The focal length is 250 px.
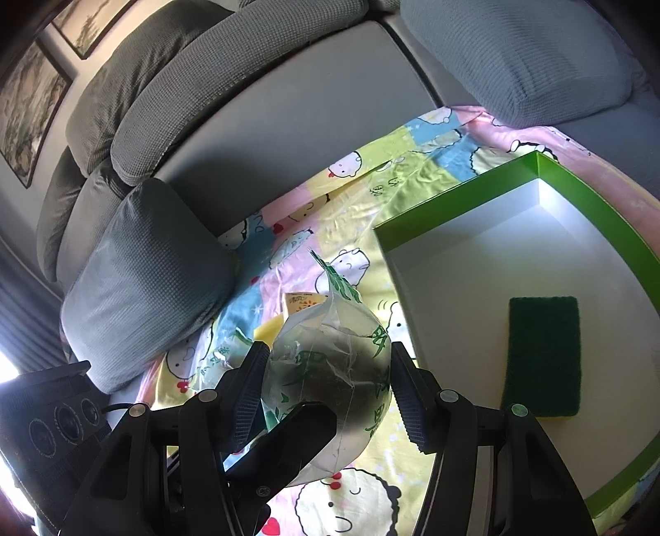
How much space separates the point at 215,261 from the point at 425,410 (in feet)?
1.601

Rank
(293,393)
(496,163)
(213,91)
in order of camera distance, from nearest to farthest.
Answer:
(293,393) < (496,163) < (213,91)

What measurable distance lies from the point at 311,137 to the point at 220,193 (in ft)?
0.800

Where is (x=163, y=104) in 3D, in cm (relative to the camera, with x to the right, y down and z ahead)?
(-35.6, -38.2, 35.9)

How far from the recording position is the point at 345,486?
16.6 cm

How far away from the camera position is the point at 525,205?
20.5 cm

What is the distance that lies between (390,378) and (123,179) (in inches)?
27.81

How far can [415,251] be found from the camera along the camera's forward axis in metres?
0.244

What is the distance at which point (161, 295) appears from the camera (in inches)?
16.05

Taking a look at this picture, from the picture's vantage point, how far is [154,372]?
0.452 meters

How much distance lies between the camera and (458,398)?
0.239 feet

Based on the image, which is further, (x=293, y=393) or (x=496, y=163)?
(x=496, y=163)

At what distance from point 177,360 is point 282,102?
1.957ft

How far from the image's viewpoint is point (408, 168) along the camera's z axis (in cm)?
40.4

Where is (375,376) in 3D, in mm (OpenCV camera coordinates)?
(20, 39, 100)

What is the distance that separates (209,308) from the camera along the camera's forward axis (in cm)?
45.8

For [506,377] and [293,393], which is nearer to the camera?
[293,393]
